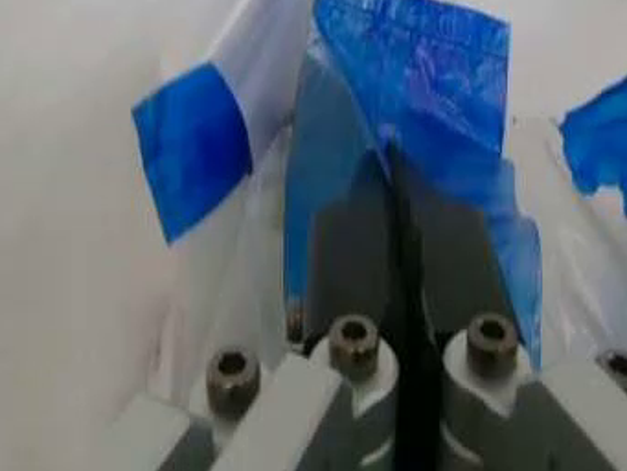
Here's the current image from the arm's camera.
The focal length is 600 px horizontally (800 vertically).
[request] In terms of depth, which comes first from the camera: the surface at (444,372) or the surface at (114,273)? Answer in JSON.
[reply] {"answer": "surface at (444,372)"}
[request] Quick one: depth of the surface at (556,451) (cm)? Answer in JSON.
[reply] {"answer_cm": 7.0}
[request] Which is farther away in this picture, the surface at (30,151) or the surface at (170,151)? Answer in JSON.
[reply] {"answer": "surface at (30,151)"}
